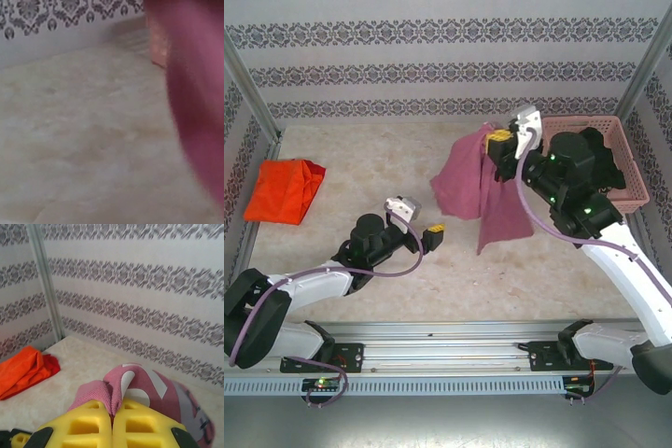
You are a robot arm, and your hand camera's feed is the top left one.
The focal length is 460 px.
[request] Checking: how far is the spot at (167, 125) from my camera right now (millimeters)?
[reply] 491 millimeters.
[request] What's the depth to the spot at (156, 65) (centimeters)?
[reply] 62.5 centimeters.
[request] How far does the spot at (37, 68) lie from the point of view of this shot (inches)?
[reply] 23.7 inches.
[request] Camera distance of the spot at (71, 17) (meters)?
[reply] 0.636 meters.
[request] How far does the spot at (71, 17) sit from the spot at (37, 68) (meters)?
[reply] 0.086 meters.
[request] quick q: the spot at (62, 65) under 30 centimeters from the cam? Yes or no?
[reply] No.
